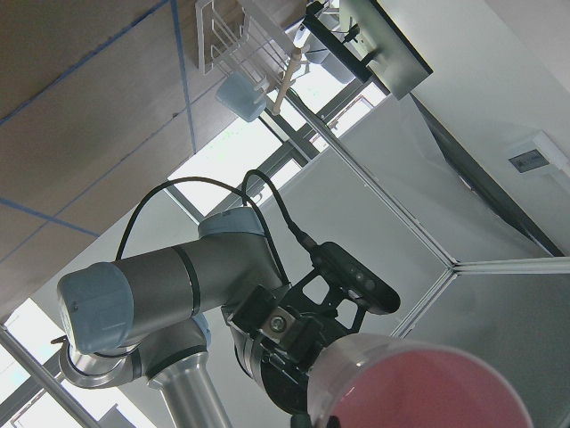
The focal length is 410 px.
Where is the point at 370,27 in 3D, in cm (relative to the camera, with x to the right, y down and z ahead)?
(22.0, -49.2, 107.8)

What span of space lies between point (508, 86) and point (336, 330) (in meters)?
2.48

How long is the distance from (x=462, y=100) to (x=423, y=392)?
2.85 m

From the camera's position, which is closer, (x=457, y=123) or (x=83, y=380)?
(x=83, y=380)

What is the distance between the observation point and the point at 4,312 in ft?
3.80

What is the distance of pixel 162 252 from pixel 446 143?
9.730 ft

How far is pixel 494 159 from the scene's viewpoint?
9.422 feet

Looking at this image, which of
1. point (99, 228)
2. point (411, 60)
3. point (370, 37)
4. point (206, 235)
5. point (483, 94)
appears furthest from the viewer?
point (483, 94)

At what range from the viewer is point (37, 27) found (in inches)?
18.05

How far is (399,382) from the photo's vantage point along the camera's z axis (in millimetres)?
189

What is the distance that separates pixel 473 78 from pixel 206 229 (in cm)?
249.7

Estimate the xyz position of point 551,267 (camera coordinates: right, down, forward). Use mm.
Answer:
(671, 127, 1040)

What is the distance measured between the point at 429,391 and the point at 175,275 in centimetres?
28.5

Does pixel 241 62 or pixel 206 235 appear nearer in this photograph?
pixel 206 235

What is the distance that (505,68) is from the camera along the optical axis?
2.27 metres

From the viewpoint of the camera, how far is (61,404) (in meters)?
1.17

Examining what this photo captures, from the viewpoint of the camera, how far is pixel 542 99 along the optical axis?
223.8 cm

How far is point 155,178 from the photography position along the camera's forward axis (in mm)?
1249

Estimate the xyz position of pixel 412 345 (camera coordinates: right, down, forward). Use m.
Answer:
(0.055, 0.056, 0.180)

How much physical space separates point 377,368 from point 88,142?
72.7 centimetres

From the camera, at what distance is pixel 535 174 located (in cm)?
257.9

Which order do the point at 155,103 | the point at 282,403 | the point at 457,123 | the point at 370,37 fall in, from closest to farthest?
1. the point at 282,403
2. the point at 155,103
3. the point at 370,37
4. the point at 457,123

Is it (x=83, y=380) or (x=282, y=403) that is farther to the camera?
(x=83, y=380)
